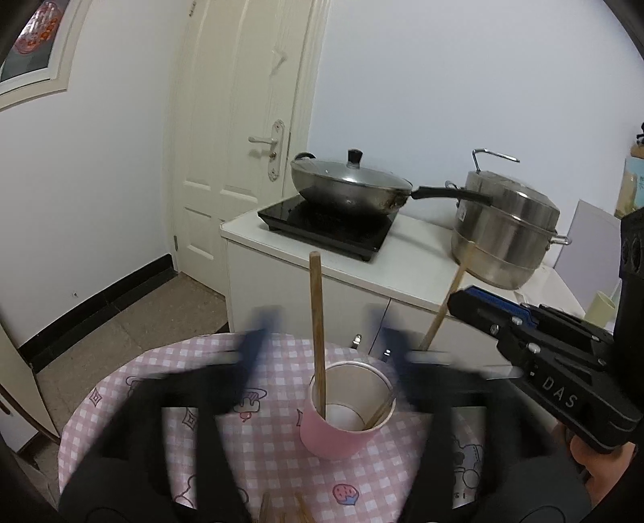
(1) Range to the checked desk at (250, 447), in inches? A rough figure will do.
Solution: 8 in
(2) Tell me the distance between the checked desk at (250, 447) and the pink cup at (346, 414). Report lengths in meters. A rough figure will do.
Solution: 0.13 m
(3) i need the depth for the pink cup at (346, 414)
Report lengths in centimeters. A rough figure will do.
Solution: 26 cm
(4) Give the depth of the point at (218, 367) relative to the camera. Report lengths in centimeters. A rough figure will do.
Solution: 7 cm
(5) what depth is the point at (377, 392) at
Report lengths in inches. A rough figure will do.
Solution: 9 in
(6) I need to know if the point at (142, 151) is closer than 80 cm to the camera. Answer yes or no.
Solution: No
